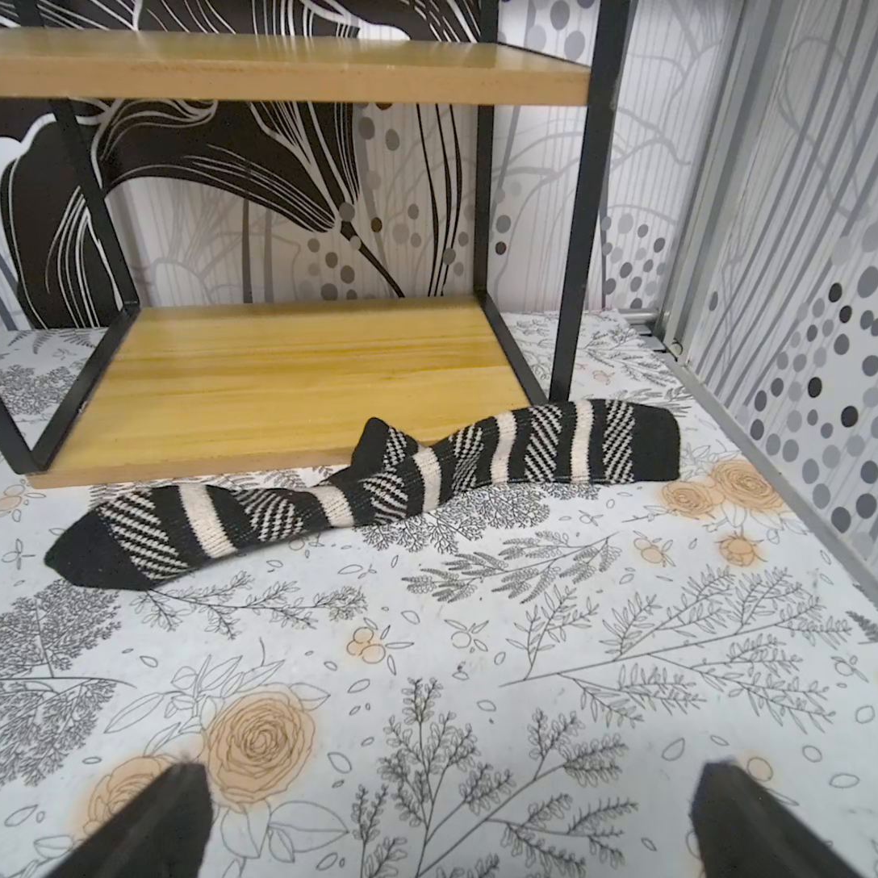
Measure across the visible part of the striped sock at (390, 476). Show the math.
Actual size ≈ 31.6 cm
Opposite edges: (51, 547), (673, 418)
Apparent size = sqrt((673 - 51)^2 + (547 - 418)^2) = 635 px
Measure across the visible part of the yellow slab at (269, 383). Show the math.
Actual size ≈ 27.1 cm
Opposite edges: (90, 399), (507, 363)
Apparent size = sqrt((507 - 90)^2 + (399 - 363)^2) = 419 px
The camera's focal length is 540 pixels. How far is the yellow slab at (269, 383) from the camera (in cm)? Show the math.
Distance = focal length * actual size / apparent size = 540 * 27.1 / 419 = 34.9 cm
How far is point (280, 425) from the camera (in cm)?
32.2
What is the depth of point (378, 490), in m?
0.267
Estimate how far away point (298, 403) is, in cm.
33.9
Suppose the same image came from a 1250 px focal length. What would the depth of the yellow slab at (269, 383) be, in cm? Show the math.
Distance = focal length * actual size / apparent size = 1250 * 27.1 / 419 = 80.8 cm
